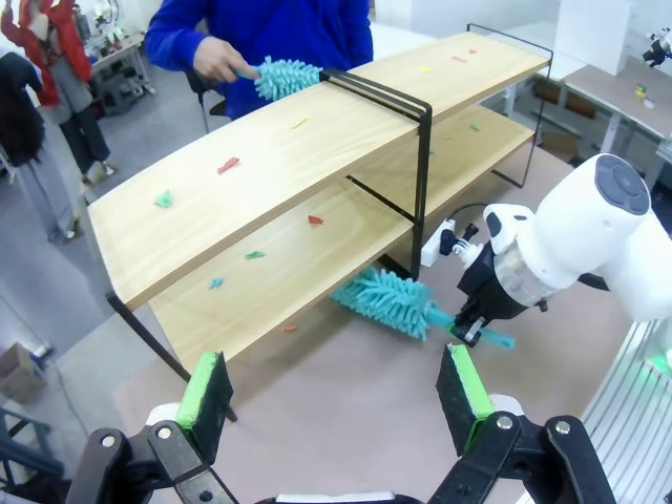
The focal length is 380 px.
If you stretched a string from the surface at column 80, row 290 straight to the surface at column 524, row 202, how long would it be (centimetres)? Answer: Close to 222.6 cm.
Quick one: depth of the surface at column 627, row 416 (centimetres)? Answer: Looks like 59.7 cm.
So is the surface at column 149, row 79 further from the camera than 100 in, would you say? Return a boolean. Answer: true
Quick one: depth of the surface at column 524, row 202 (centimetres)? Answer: Close to 81.8 cm.
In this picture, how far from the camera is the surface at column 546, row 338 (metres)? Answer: The camera is 0.603 m from the surface at column 546, row 338.
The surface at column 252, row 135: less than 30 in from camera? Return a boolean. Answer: true
